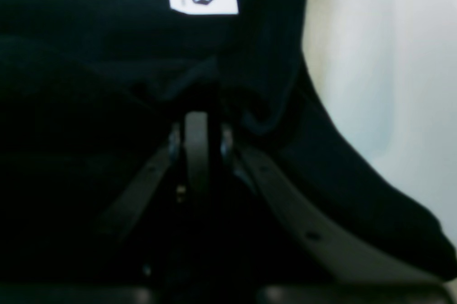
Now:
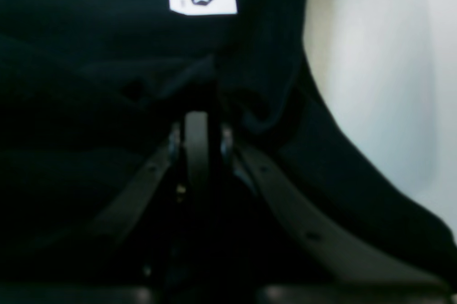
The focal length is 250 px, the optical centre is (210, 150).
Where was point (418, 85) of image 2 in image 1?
[370, 64]
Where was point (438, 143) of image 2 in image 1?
[387, 118]
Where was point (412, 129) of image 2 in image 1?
[363, 105]
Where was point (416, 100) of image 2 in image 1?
[368, 78]
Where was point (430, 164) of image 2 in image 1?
[380, 137]
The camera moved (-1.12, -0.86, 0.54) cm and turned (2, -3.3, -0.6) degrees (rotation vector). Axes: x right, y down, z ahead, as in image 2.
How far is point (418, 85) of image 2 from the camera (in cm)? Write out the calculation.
In image 1: (370, 64)
Lens distortion: small
Corrected for the turn = (370, 64) rotated by (-2, 3.3, 0.6) degrees = (390, 72)
Parallax in x = 390 - 418 = -28 px
Pixels from centre = 390 - 210 = 180 px
Depth = (focal length * move right - pixels from centre * move ahead) / parallax = (250 * (-1.12) - 180 * 0.54) / (-28) = (-280 - 97.2) / (-28) = -377.2 / (-28) = 13.5 cm
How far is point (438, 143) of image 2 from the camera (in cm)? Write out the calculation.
In image 1: (387, 118)
Lens distortion: small
Corrected for the turn = (387, 118) rotated by (-2, 3.3, 0.6) degrees = (409, 128)
Parallax in x = 409 - 438 = -29 px
Pixels from centre = 409 - 210 = 199 px
Depth = (focal length * move right - pixels from centre * move ahead) / parallax = (250 * (-1.12) - 199 * 0.54) / (-29) = (-280 - 107.46) / (-29) = -387.46 / (-29) = 13.4 cm
